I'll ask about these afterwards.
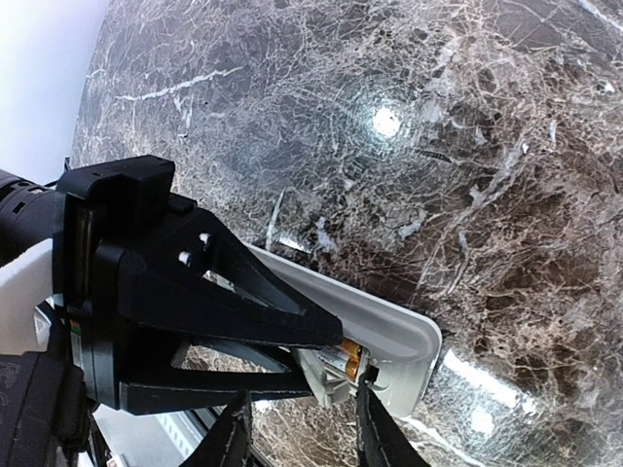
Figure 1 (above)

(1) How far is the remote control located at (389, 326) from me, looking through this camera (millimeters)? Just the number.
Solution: 135
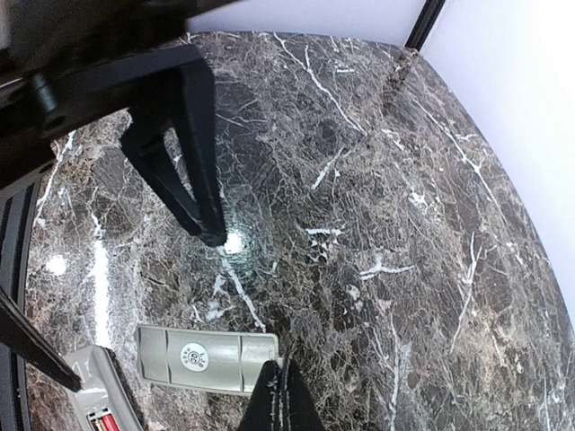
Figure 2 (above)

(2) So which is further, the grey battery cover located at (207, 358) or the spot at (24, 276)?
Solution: spot at (24, 276)
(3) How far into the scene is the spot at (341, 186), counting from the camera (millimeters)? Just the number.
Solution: 354
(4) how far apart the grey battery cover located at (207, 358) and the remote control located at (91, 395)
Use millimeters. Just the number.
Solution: 177
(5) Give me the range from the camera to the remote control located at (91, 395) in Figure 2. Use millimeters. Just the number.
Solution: 184
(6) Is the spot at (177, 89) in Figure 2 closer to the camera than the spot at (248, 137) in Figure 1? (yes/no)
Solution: yes
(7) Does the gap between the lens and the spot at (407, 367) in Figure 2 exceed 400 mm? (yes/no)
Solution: no
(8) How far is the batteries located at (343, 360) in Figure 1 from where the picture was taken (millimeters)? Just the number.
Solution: 141
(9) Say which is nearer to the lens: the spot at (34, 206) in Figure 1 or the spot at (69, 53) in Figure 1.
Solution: spot at (34, 206) in Figure 1
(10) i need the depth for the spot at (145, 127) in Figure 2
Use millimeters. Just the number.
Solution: 127
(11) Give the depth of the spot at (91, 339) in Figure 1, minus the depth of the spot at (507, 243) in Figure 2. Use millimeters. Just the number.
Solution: -271
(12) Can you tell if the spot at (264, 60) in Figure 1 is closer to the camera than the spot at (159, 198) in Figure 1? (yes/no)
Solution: no
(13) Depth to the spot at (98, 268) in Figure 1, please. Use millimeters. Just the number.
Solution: 84
